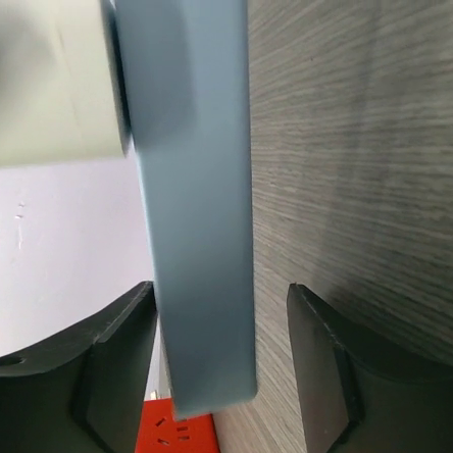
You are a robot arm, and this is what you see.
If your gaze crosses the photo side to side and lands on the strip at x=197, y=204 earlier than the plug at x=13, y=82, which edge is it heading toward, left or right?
left
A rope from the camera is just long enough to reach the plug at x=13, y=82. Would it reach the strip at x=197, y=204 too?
no
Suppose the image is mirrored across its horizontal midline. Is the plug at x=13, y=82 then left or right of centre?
left
